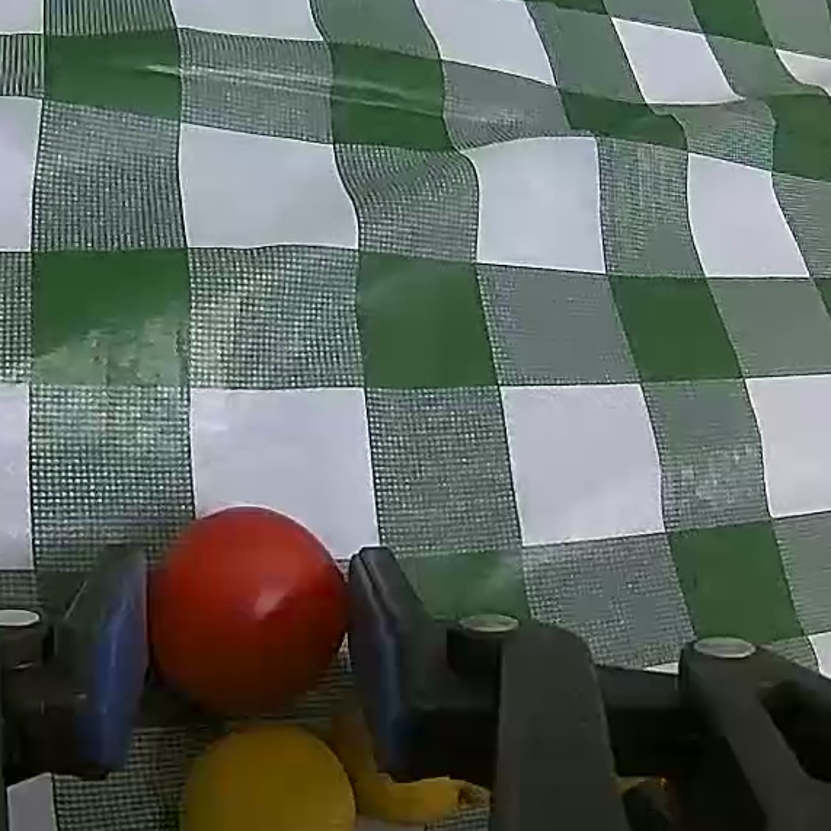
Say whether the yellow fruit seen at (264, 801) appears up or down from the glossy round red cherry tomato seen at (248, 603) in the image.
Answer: down
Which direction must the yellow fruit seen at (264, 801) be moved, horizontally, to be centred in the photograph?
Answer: right
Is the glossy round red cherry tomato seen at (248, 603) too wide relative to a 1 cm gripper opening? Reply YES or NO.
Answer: YES
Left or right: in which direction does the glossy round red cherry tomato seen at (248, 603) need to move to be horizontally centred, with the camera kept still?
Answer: right
